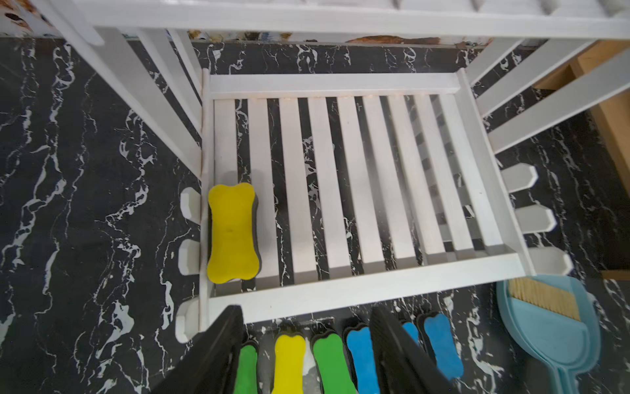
The yellow eraser located at (235,259) lies ahead of the gripper tips, along the gripper axis, by 6 cm.
The off-center distance of the yellow eraser located at (235,259) from the gripper centerline is 5 cm to the left.
